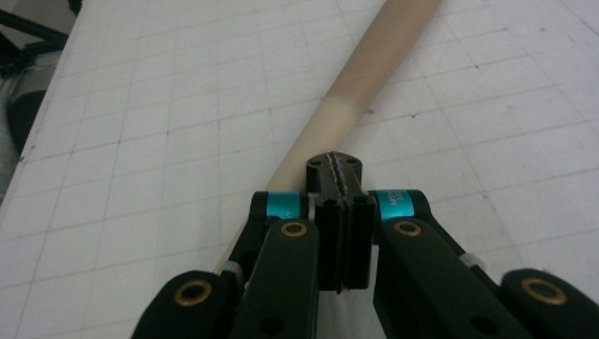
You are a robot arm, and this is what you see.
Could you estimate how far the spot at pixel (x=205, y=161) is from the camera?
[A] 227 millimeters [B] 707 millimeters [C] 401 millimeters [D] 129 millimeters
[D]
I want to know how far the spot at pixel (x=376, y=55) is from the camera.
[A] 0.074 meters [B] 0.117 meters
[B]
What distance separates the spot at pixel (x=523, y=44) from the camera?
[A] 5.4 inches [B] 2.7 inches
[A]
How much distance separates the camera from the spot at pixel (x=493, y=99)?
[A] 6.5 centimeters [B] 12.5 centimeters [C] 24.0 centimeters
[B]
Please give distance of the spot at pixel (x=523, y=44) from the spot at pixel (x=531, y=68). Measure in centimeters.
1.6 centimeters
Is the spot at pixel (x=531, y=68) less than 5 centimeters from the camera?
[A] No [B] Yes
[A]
